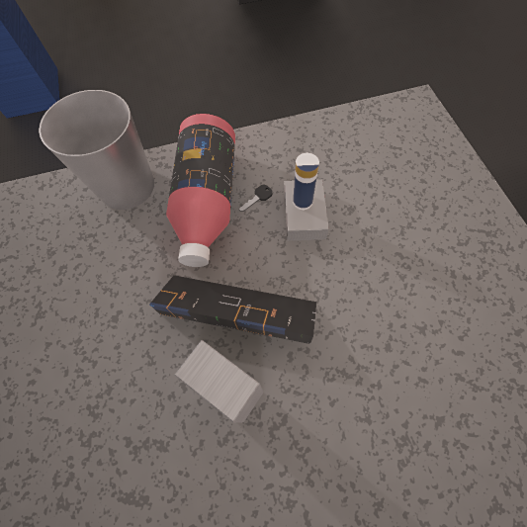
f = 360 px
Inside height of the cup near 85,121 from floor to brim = 98 mm
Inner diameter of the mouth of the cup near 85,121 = 83 mm
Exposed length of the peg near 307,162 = 68 mm
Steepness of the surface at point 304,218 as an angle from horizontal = 0°
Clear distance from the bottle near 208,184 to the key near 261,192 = 16 mm
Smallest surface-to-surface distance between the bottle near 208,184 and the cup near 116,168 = 31 mm
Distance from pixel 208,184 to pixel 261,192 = 85 mm
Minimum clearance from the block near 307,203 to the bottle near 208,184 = 59 mm
